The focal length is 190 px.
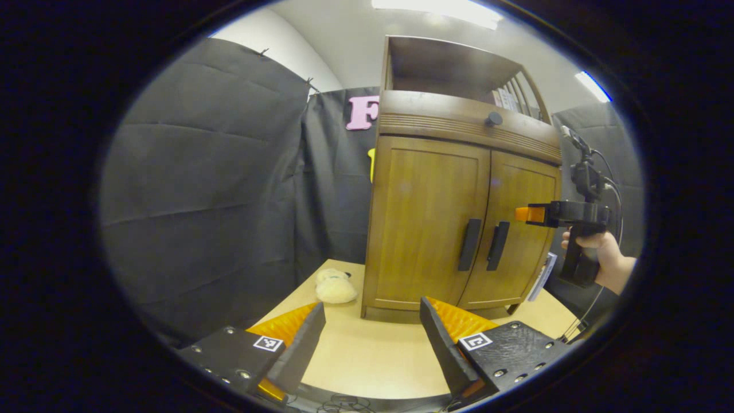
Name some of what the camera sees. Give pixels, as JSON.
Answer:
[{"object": "pale plush toy", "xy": [336, 287]}, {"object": "table", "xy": [372, 355]}, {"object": "wooden shoe cabinet", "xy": [459, 213]}]

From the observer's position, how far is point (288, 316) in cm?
9.1

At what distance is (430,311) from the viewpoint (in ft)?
0.32

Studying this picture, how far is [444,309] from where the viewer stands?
0.322ft

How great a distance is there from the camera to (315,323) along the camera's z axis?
9.8cm

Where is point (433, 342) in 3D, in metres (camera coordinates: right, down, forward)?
(0.040, 0.090, 0.076)

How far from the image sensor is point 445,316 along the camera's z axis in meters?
0.09

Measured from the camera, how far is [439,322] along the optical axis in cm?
8.4

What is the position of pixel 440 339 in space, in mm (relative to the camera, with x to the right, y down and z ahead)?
(40, 80, 69)

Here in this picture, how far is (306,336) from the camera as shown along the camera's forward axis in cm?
7.7

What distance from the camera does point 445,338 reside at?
0.220 feet
